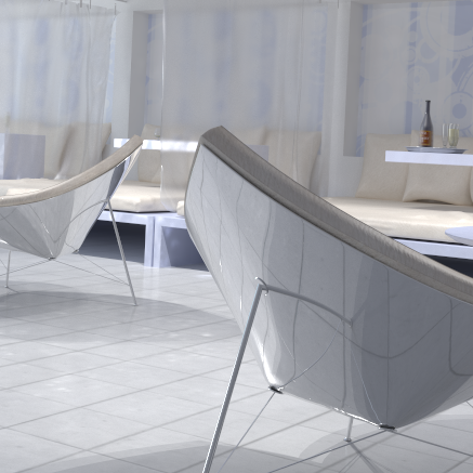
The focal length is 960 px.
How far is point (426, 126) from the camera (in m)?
5.807
